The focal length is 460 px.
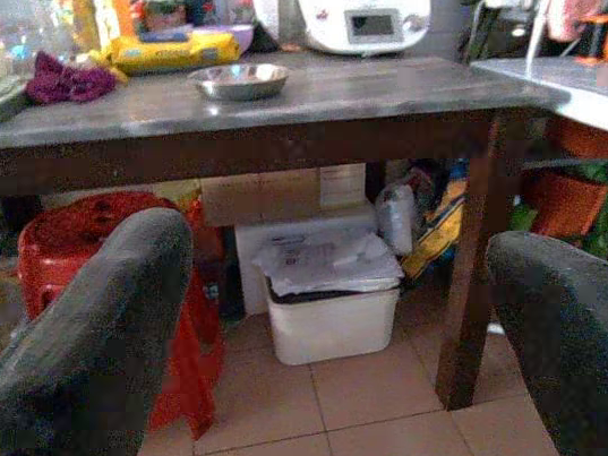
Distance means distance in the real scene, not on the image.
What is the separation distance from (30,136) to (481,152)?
624 millimetres

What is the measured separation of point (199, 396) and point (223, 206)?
448 millimetres

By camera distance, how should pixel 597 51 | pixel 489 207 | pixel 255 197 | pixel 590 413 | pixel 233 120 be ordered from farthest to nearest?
pixel 255 197 → pixel 597 51 → pixel 489 207 → pixel 233 120 → pixel 590 413

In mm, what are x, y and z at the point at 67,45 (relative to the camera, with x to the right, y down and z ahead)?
(-551, -425, 1049)

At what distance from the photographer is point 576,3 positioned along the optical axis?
2.870 ft

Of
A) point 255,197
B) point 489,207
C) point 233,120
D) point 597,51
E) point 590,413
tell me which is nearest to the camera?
point 590,413

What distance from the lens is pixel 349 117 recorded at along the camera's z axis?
0.601 metres

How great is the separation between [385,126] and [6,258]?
83.4 centimetres

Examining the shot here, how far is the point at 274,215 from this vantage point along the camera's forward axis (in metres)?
1.192

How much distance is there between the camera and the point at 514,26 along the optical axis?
3.262 ft

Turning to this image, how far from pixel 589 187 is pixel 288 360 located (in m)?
0.870

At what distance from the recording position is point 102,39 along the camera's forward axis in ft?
3.324

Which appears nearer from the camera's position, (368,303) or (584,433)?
(584,433)

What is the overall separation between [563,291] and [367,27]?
96.1 cm

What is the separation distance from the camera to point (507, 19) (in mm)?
1032

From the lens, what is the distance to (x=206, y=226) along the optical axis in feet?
3.887

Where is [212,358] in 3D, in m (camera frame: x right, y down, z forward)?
(-0.212, 0.301, 1.072)

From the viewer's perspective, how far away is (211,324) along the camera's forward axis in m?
1.141

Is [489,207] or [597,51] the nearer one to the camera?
[489,207]

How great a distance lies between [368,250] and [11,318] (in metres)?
0.815

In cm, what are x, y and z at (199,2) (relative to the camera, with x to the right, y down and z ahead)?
(-24.3, -52.6, 104.6)

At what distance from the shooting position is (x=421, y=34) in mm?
939

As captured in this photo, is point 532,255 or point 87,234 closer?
point 532,255
